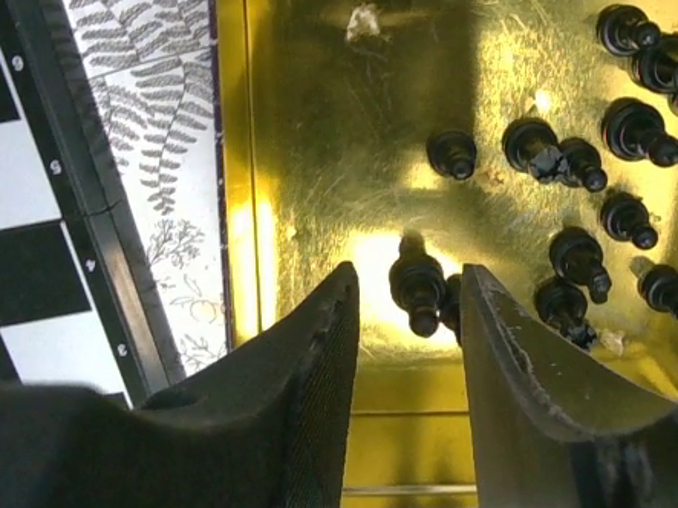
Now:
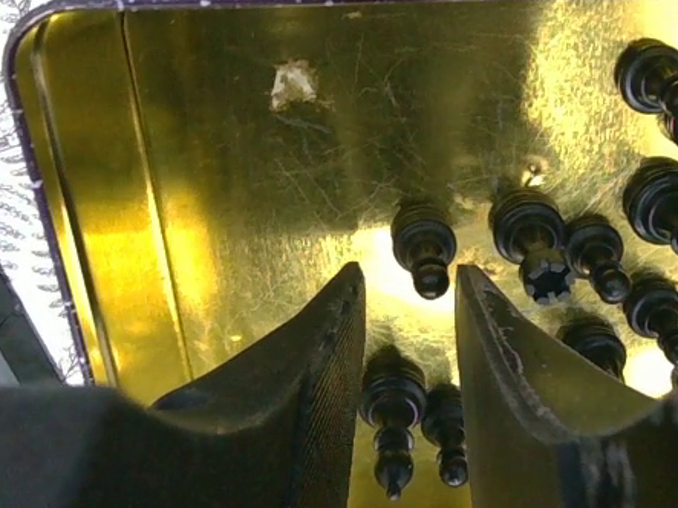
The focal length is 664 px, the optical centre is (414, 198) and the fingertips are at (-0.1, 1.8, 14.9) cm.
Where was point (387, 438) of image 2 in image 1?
[418, 304]
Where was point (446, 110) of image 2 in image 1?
[473, 48]
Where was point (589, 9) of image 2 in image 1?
out of view
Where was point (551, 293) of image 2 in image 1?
[548, 177]
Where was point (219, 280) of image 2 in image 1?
[289, 178]
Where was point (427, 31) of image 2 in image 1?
out of view
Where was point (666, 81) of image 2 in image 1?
[633, 26]
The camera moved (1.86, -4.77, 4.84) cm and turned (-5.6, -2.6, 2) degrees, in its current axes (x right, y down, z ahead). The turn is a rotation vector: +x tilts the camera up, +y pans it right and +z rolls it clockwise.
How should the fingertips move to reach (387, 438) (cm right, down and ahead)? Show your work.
In image 1: (418, 304)
Lens distortion: small
With the camera's turn undone = (418, 304) rotated by (5.6, 2.6, -2) degrees = (451, 238)
Shift in y = 238 - 438 = -200 px
Pixels from centre = 238 - 198 = 40 px
Depth = (focal length × move down - pixels from centre × move ahead) / shift = (664 × (-4.77) - 40 × 4.84) / (-200) = (-3167.28 - 193.6) / (-200) = -3360.88 / (-200) = 16.8 cm
Right of the camera = (x - centre x) × depth / focal length = (387 - 414) × 16.8 / 664 = -0.7 cm
Down from the camera = (y - centre y) × depth / focal length = (438 - 198) × 16.8 / 664 = 6.1 cm
Offset = (right, down, depth) - fingertips = (-0.7, 6.1, 16.8) - (-0.1, 1.8, 14.9) = (-0.6, 4.3, 1.9) cm
Between the fingers? no
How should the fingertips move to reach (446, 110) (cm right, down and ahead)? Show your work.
In image 1: (473, 48)
Lens distortion: small
With the camera's turn undone = (473, 48) rotated by (5.6, 2.6, -2) degrees = (499, -26)
Shift in y = -26 - 110 = -136 px
Pixels from centre = -26 - 198 = -224 px
Depth = (focal length × move down - pixels from centre × move ahead) / shift = (664 × (-4.77) - (-224) × 4.84) / (-136) = (-3167.28 - (-1084.16)) / (-136) = -2083.12 / (-136) = 15.3 cm
Right of the camera = (x - centre x) × depth / focal length = (446 - 414) × 15.3 / 664 = 0.7 cm
Down from the camera = (y - centre y) × depth / focal length = (110 - 198) × 15.3 / 664 = -2.0 cm
Offset = (right, down, depth) - fingertips = (0.7, -2.0, 15.3) - (-0.1, 1.8, 14.9) = (0.8, -3.8, 0.4) cm
Between the fingers? no
